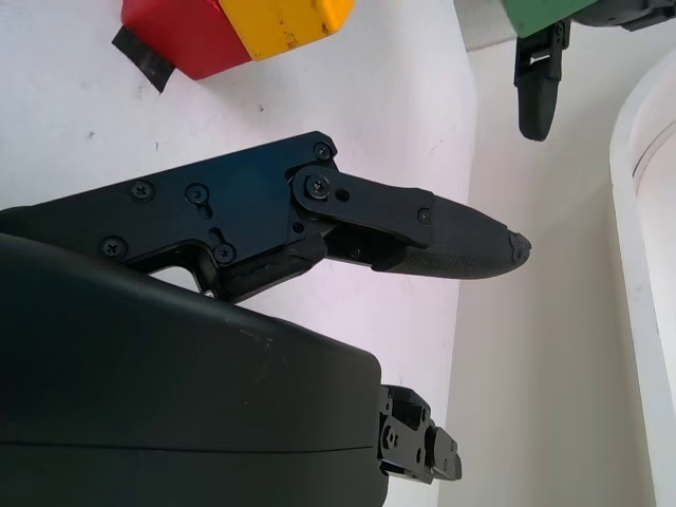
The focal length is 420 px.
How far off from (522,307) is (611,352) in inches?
7.25

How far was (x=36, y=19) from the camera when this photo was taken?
0.164m

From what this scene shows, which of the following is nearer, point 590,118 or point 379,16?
point 379,16

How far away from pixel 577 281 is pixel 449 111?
466 mm

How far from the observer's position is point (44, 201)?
16.3 cm

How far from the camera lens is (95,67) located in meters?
0.184

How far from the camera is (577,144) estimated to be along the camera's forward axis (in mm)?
1125

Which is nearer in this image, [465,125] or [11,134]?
[11,134]

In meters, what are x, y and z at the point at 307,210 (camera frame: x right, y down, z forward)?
(-0.008, -0.009, 0.087)

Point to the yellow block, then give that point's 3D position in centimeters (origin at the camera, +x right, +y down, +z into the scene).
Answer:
(290, 20), at (-2.4, -10.2, 17.9)

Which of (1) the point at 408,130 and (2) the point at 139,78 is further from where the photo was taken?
(1) the point at 408,130

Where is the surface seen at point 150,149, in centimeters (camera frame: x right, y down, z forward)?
(-9.8, -5.2, 20.6)

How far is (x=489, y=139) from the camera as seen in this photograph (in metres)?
1.276

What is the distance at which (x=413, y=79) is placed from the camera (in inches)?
22.45

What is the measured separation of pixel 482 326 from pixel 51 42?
88.7 cm

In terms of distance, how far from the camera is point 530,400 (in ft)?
2.575

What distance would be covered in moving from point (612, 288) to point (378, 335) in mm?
657

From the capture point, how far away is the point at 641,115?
3.135 ft
